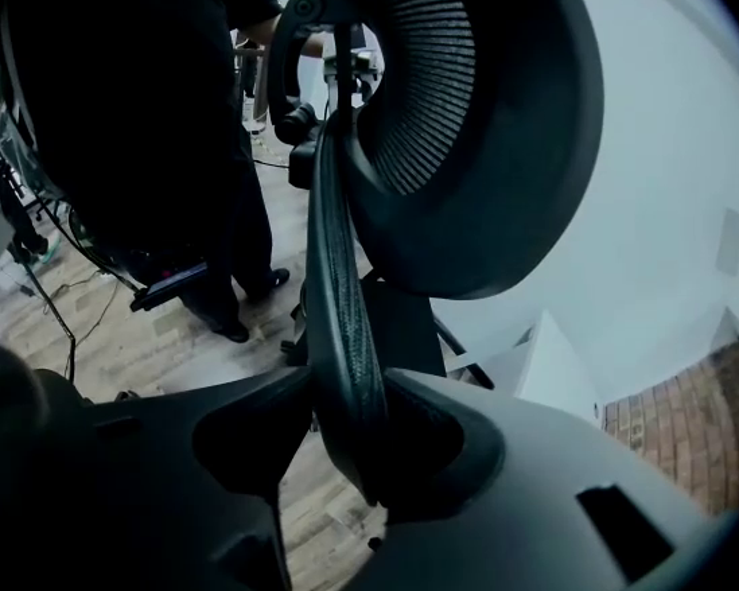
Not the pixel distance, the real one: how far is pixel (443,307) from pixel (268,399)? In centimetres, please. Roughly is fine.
The real-world distance between pixel (443,307) and pixel (268,399) is approximately 137 cm.
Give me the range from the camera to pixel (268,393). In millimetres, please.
Looking through the camera, pixel (268,393) is about 74 mm away.
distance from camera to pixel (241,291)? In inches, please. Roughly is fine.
Relative to the camera, pixel (241,291) sits at a depth of 42 in.
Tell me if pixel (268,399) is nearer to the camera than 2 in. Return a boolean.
false
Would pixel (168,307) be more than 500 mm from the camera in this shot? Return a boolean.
true
